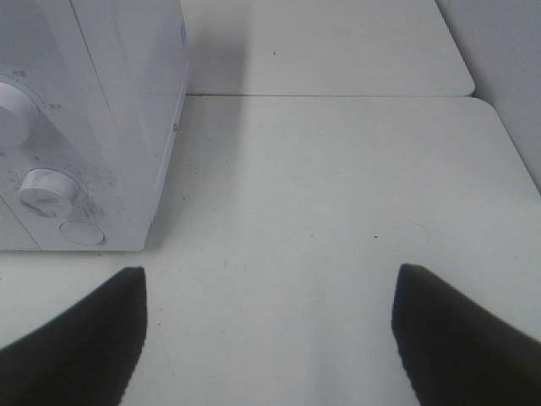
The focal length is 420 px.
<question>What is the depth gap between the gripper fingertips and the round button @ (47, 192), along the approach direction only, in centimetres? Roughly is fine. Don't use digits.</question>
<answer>eighteen centimetres</answer>
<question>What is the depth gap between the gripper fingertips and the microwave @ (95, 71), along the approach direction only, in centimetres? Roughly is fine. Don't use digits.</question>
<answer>eighteen centimetres</answer>
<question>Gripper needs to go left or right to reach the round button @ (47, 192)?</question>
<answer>left</answer>
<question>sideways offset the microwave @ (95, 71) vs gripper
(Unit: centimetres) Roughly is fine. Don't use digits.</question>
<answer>left by eleven centimetres</answer>
